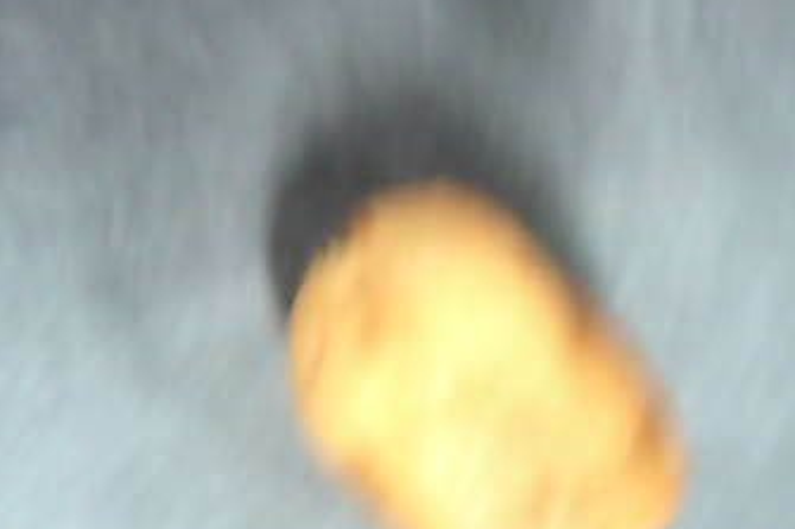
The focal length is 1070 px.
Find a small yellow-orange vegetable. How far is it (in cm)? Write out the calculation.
Location: (463, 385)
Opposite edges: (364, 500), (588, 302)
Size in pixels = √((588 - 364)² + (500 - 302)²) = 299 px
Real size ≈ 5.5 cm
Depth = focal length × real size / size in pixels = 1070 × 5.5 / 299 = 19.7 cm
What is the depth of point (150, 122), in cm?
21.4
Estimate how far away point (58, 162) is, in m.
0.211
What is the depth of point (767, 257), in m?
0.262
